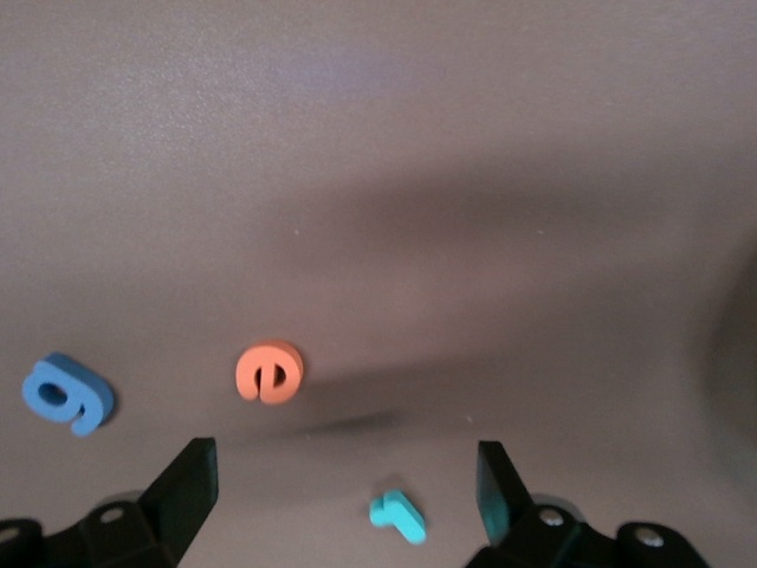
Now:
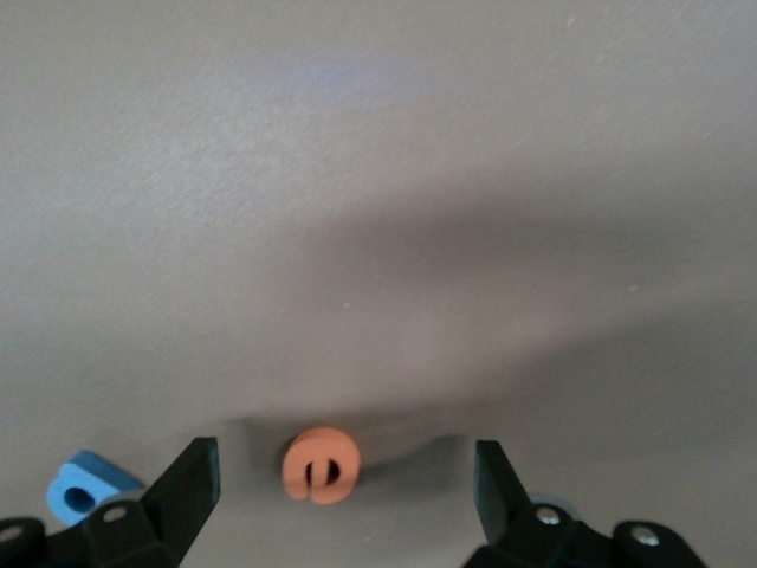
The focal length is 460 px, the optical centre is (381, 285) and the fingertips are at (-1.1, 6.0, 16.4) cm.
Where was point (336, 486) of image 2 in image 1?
[282, 389]
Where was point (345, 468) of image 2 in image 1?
[290, 373]
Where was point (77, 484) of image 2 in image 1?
[50, 380]
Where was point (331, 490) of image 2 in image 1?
[277, 392]
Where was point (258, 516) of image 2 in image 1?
[213, 412]
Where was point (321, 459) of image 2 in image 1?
[269, 364]
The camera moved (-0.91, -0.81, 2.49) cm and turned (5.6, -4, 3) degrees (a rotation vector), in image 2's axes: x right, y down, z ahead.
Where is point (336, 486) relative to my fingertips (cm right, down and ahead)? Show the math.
In image 1: (282, 389)
Lens distortion: small
Without the rotation = (282, 389) rotated by (-5.6, 4, -3) degrees = (320, 440)
Disparity in y = 440 - 486 = -46 px
Pixels from centre = 440 - 285 = 155 px
Depth = (focal length × move down - pixels from centre × move ahead) / disparity = (460 × (-0.81) - 155 × 2.49) / (-46) = (-372.6 - 385.95) / (-46) = -758.55 / (-46) = 16.5 cm
Right of the camera = (x - centre x) × depth / focal length = (336 - 381) × 16.5 / 460 = -1.6 cm
Down from the camera = (y - centre y) × depth / focal length = (486 - 285) × 16.5 / 460 = 7.2 cm
From the fingertips = (right, down, depth) - fingertips = (-1.6, 7.2, 16.5) - (-1.1, 6.0, 16.4) = (-0.5, 1.2, 0.1) cm
If I closed now, would that point be between the fingertips? maybe
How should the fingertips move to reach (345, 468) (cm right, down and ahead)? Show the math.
In image 1: (290, 373)
Lens distortion: small
Without the rotation = (290, 373) rotated by (-5.6, 4, -3) degrees = (327, 423)
Disparity in y = 423 - 468 = -45 px
Pixels from centre = 423 - 285 = 138 px
Depth = (focal length × move down - pixels from centre × move ahead) / disparity = (460 × (-0.81) - 138 × 2.49) / (-45) = (-372.6 - 343.62) / (-45) = -716.22 / (-45) = 15.9 cm
Right of the camera = (x - centre x) × depth / focal length = (345 - 381) × 15.9 / 460 = -1.2 cm
Down from the camera = (y - centre y) × depth / focal length = (468 - 285) × 15.9 / 460 = 6.3 cm
From the fingertips = (right, down, depth) - fingertips = (-1.2, 6.3, 15.9) - (-1.1, 6.0, 16.4) = (-0.1, 0.3, -0.5) cm
If I closed now, would that point be between the fingertips? yes
